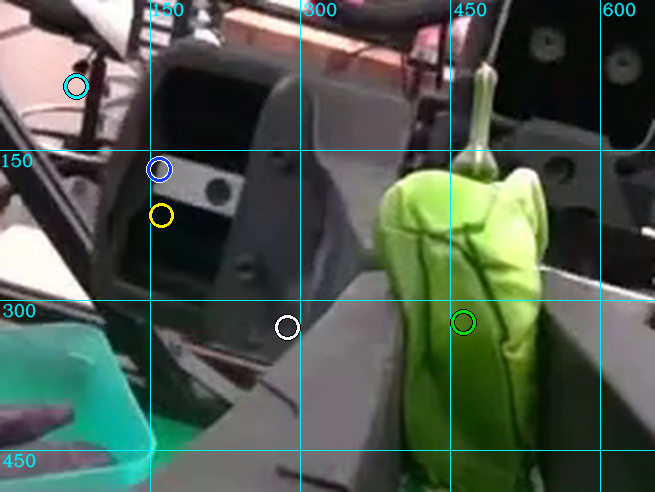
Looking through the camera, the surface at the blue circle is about 19.2 cm away.
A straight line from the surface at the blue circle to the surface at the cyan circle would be 329.6 cm long.
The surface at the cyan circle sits 330.2 cm from the camera.
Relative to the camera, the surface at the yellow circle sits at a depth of 19.4 cm.
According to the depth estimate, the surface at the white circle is 18.4 cm from the camera.
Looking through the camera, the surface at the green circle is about 9.5 cm away.
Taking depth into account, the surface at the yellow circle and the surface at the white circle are 3.8 cm apart.
